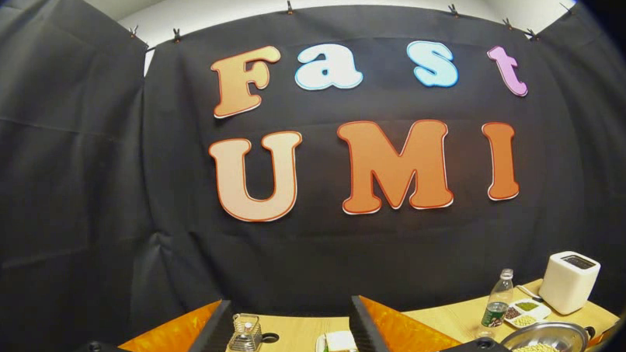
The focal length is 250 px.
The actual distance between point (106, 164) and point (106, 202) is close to 14 centimetres.
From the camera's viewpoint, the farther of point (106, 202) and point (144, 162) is point (144, 162).
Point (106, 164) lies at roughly 59 centimetres from the camera.
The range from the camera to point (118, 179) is 64 centimetres.
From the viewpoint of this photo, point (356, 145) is 74 centimetres away.
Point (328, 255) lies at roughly 73 centimetres from the camera.
